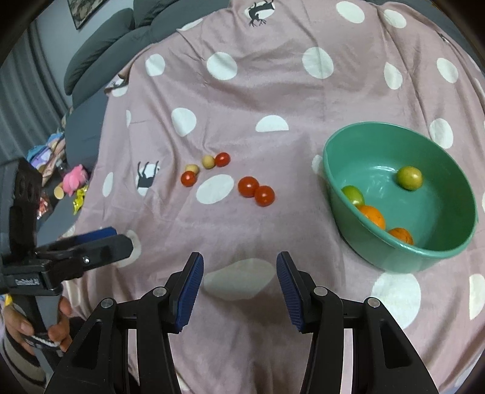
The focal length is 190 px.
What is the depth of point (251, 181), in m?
0.267
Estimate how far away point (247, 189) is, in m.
0.267
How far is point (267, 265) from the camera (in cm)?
18.2
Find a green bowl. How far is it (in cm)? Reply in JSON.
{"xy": [364, 156], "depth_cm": 22.3}
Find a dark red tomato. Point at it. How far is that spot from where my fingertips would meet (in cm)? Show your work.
Where the fingertips would meet: at (243, 259), depth ≈ 12.9 cm
Dark red tomato: at (248, 185), depth ≈ 26.6 cm
Ahead = object depth - fingertip depth = 26.6 - 12.9 = 13.7 cm
Right of the fingertips ≈ 0.9 cm
Down from the fingertips ≈ -6.9 cm
Straight-line distance = sqrt(ahead^2 + right^2 + down^2) = sqrt(13.7^2 + 0.9^2 + (-6.9)^2) = 15.4 cm
